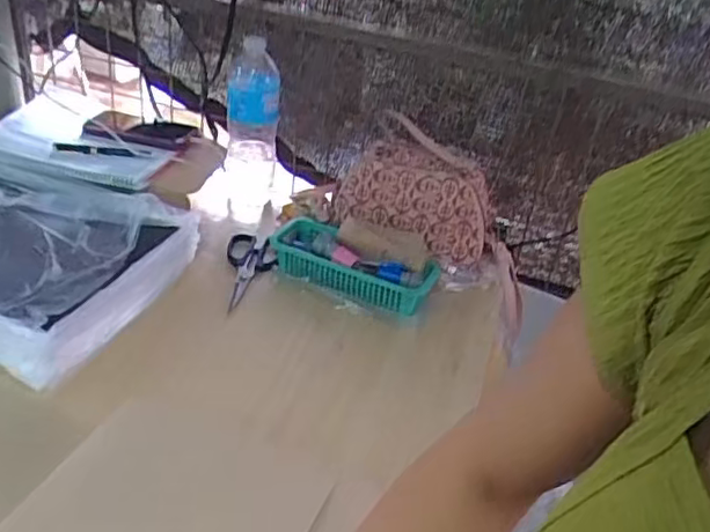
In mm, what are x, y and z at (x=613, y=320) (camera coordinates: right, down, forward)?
(109, 23, 300)

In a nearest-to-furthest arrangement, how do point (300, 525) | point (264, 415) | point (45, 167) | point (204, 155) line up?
point (300, 525), point (264, 415), point (45, 167), point (204, 155)

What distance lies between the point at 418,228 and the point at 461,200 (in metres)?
0.073

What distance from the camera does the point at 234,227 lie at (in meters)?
1.149

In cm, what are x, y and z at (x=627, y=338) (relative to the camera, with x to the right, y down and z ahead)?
(11.3, 3.0, 29.3)

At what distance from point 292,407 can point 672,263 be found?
568mm

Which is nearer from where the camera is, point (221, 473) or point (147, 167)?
point (221, 473)

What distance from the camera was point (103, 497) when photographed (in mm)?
582

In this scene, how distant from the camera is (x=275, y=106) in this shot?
1.150 meters

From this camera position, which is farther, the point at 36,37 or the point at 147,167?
the point at 36,37

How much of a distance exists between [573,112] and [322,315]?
1.721 feet

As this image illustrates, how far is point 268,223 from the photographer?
1.123 m

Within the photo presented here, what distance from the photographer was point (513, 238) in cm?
117.7

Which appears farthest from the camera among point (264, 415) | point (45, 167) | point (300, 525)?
point (45, 167)

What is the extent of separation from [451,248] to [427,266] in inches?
3.03

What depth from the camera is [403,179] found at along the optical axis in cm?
102.2

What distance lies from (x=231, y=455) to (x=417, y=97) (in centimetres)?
70.3

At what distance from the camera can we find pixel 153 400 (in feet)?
2.396

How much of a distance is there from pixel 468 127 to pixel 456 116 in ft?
0.089

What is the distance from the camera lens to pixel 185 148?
114.1cm

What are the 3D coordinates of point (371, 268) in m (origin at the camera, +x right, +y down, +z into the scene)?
(0.022, 0.004, 0.980)

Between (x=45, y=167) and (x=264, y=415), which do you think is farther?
(x=45, y=167)

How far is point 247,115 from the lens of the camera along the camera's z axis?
1.135m
